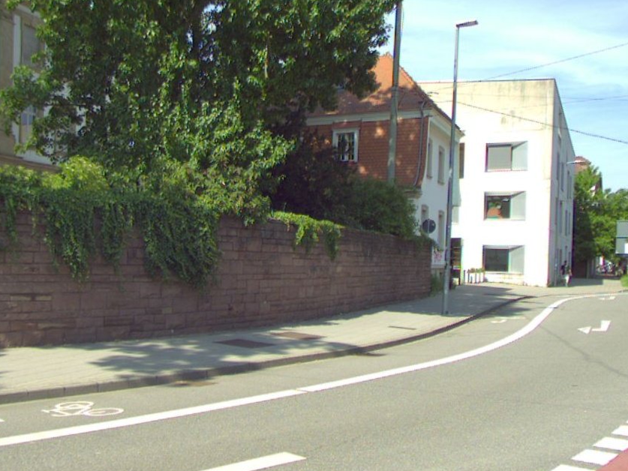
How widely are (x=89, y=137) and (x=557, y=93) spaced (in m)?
37.8

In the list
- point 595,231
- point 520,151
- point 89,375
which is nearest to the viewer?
point 89,375

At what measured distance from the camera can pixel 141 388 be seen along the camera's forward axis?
9.03m

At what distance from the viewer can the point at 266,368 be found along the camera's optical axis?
1151cm

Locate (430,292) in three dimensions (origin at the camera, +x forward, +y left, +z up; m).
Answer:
(32.28, -4.70, -2.31)

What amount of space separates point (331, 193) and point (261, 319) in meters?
7.97

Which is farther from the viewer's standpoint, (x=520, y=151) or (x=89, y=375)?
(x=520, y=151)

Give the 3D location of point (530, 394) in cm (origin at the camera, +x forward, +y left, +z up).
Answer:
(976, -262, -189)

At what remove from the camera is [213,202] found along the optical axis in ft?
48.8

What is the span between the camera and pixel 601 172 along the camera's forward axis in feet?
283

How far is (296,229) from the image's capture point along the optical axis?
59.5 feet

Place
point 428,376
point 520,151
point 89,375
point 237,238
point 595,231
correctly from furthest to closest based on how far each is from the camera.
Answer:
point 595,231 > point 520,151 > point 237,238 > point 428,376 > point 89,375

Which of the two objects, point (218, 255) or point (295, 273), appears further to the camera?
point (295, 273)

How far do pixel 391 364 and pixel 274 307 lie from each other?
5.30m

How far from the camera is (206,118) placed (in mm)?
18852

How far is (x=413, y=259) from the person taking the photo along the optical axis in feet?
96.0

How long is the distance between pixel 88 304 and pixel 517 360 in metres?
7.31

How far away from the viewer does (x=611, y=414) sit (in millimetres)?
8530

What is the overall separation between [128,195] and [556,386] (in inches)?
291

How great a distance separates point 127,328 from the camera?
511 inches

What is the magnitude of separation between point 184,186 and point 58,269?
351cm

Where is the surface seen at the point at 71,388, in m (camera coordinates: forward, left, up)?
(8.65, 2.93, -1.79)
